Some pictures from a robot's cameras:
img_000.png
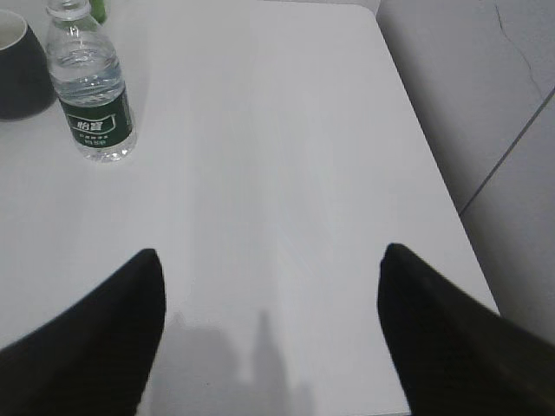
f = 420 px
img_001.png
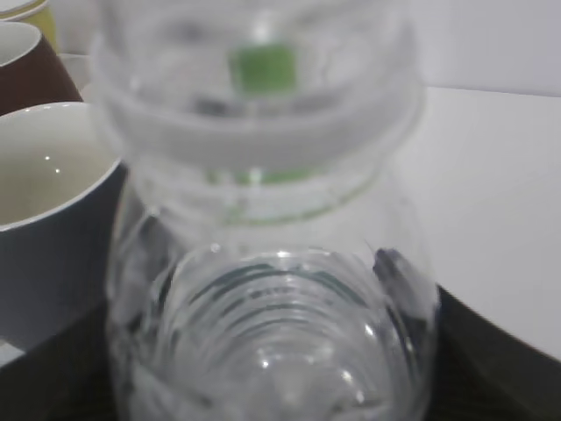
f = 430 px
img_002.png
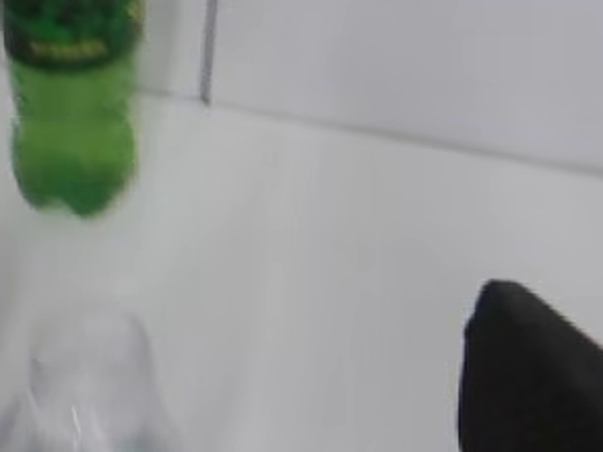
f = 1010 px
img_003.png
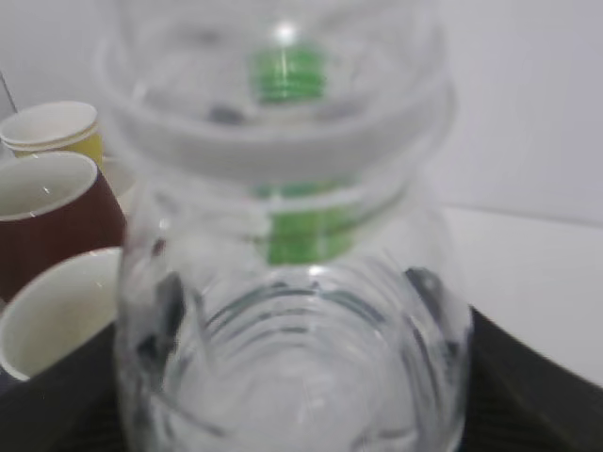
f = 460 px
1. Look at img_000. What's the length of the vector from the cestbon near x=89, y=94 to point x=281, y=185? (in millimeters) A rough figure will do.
186 mm
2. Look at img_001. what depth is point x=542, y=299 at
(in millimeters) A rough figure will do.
Roughly 152 mm.
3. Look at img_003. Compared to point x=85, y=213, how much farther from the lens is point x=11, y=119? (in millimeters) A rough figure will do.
Point x=11, y=119 is farther by 105 mm.
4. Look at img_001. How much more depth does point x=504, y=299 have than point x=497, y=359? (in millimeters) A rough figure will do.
By about 84 mm.
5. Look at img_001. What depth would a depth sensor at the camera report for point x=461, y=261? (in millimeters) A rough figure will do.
Approximately 168 mm.
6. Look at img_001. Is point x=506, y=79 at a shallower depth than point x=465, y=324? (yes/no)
No
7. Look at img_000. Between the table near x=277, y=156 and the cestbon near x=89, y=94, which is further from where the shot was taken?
Farther: the table
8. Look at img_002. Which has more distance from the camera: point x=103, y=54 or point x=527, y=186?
It would be point x=527, y=186.
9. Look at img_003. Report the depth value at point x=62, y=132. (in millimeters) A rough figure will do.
Roughly 385 mm from the viewpoint.
